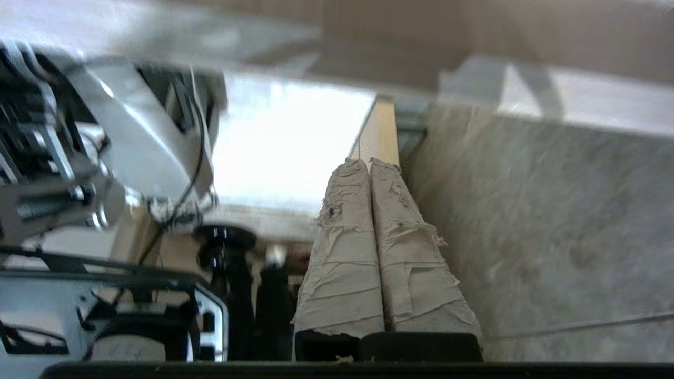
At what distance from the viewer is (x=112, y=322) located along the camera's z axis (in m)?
0.309

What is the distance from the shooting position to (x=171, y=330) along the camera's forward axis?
319mm

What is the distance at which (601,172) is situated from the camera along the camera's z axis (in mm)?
346

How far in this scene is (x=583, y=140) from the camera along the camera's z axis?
14.62 inches

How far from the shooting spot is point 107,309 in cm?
31.8
